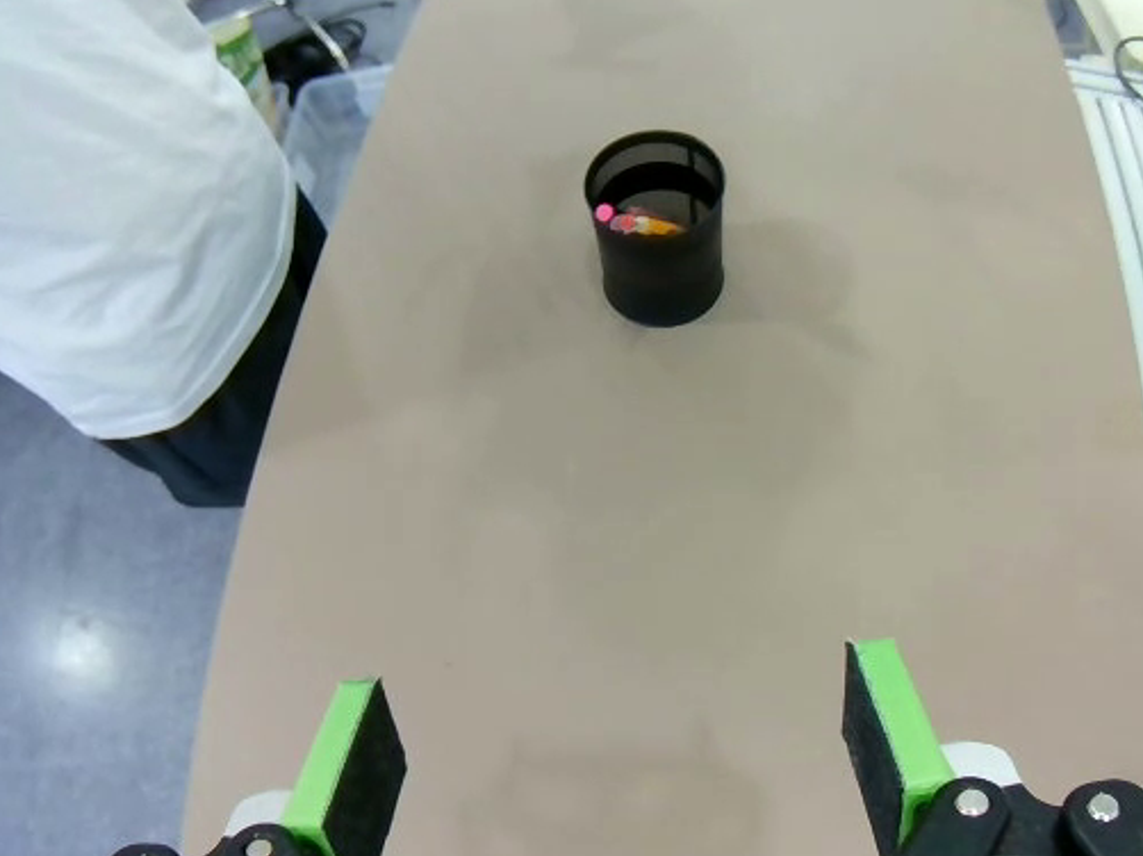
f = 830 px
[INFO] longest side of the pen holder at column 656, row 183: 12.4 cm.
